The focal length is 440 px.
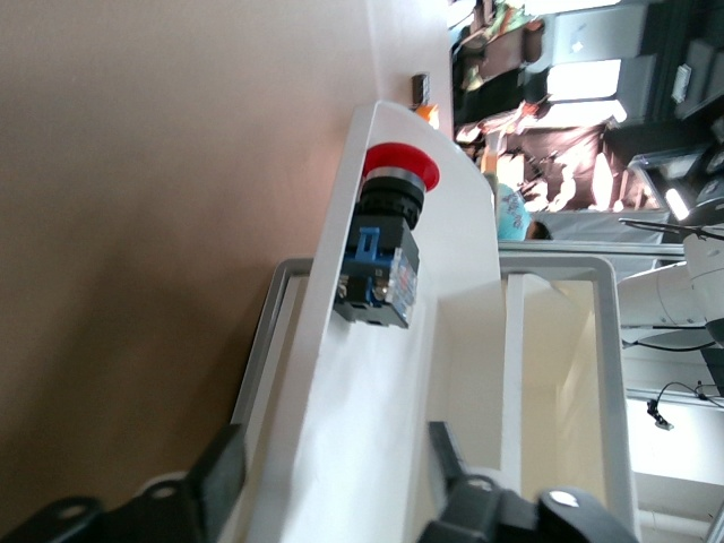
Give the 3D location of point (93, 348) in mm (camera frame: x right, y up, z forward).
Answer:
(-152, -40, 243)

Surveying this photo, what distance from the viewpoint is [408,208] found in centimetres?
23.1

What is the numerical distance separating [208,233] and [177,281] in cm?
4.7

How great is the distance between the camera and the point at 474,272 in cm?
34.7

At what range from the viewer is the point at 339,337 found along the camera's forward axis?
0.241 metres

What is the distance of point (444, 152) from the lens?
273mm

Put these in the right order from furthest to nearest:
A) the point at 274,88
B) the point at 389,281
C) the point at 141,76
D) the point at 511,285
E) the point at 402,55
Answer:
the point at 402,55
the point at 274,88
the point at 511,285
the point at 141,76
the point at 389,281

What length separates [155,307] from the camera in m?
0.284

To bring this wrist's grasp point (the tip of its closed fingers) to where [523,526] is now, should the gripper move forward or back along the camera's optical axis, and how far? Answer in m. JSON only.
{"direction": "back", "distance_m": 0.062}

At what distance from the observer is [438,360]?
0.353 m

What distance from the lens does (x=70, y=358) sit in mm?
230

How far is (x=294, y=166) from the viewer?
44.8cm

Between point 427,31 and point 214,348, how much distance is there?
97.8 cm

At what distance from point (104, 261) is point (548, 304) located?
331 millimetres

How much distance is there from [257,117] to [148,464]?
0.284 m

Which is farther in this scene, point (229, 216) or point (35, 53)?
point (229, 216)

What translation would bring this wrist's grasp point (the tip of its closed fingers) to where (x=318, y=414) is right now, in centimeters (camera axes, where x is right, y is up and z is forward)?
(-1.3, -0.8, 5.7)

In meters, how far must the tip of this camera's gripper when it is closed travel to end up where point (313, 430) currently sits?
0.057

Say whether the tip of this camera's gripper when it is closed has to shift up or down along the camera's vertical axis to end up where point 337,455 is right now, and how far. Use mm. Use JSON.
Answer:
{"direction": "down", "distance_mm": 33}

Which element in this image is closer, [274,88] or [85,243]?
[85,243]

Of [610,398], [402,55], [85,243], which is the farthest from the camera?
[402,55]

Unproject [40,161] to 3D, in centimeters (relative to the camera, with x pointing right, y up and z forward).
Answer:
(-15.8, 5.6, 21.2)

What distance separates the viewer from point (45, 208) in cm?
21.5

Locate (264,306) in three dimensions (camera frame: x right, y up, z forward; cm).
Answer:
(-9.3, -2.7, 40.4)

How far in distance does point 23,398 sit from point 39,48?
169mm

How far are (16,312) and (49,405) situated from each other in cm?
5.1
